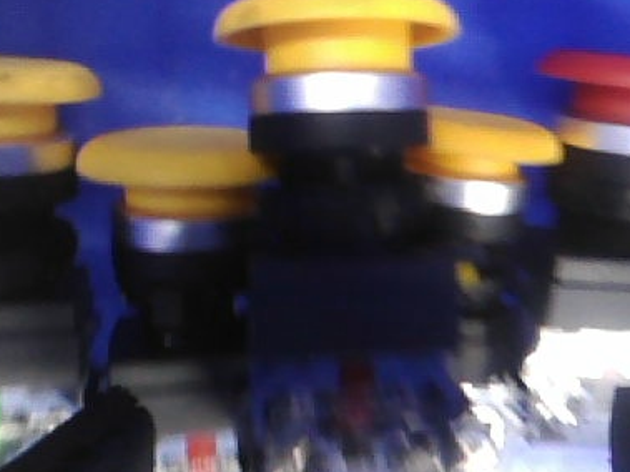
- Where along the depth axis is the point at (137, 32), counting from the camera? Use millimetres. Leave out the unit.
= 170
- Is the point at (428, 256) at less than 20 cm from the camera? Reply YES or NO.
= YES
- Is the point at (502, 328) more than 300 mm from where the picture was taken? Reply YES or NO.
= NO
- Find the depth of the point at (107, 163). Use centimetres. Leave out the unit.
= 14.2
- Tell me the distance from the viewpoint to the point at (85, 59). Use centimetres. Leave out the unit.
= 17.0
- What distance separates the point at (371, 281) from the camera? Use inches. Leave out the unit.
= 4.8
